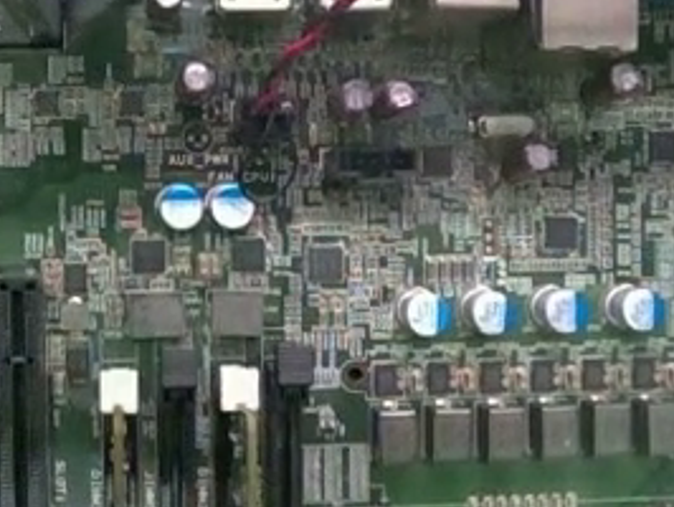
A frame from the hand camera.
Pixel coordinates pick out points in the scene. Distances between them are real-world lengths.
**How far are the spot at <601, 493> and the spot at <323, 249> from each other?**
Measured in 3D, the distance from the spot at <601, 493> to the spot at <323, 249> is 2.9 in.

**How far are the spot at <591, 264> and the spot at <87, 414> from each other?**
Measured in 3D, the distance from the spot at <591, 264> to the spot at <87, 414> is 4.0 in.

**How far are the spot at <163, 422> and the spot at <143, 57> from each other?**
Measured in 3D, the distance from the spot at <163, 422> to the spot at <143, 57> is 2.7 in.

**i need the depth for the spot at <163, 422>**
The depth of the spot at <163, 422> is 7.3 in.

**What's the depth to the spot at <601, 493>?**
The camera depth at the spot at <601, 493> is 8.1 in.

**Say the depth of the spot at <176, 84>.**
The spot at <176, 84> is at a depth of 7.2 in.

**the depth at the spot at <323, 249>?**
The spot at <323, 249> appears at a camera distance of 7.6 in.

